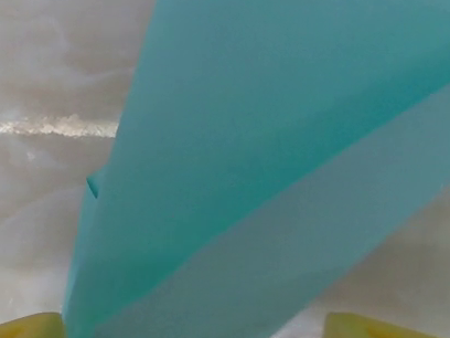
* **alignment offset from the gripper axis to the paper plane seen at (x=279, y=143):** 2.0 centimetres right, 3.3 centimetres up.
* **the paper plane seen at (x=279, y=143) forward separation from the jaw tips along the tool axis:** 2.7 centimetres.
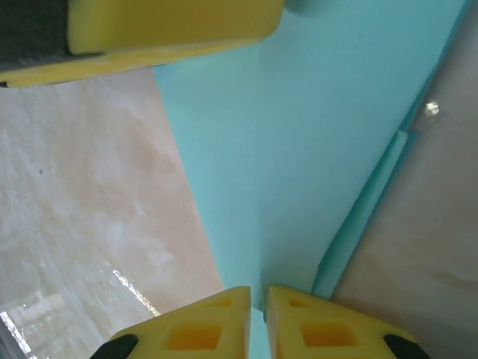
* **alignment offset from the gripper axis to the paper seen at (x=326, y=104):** 1.4 centimetres right, 5.7 centimetres up.
